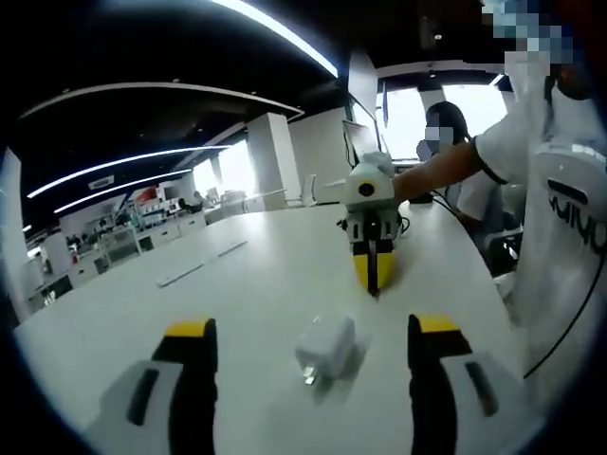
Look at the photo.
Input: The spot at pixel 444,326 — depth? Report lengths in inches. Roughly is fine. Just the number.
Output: 3
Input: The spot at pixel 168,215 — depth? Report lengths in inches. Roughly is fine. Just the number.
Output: 179
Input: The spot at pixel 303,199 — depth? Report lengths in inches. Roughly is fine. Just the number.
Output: 132
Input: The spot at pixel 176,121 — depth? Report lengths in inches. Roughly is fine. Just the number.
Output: 123
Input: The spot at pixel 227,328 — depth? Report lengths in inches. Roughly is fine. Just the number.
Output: 8
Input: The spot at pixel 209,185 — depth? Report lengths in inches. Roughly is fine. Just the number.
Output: 238
